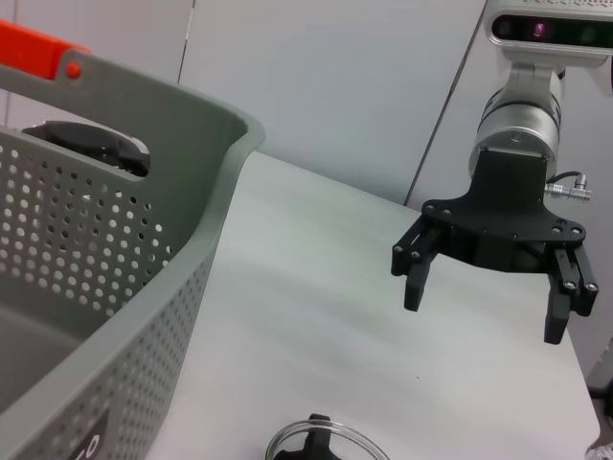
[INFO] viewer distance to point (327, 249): 640 mm
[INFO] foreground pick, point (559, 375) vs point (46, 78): Point (46, 78)
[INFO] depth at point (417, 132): 830 mm
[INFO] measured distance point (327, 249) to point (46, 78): 362 mm
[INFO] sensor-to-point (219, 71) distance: 878 mm
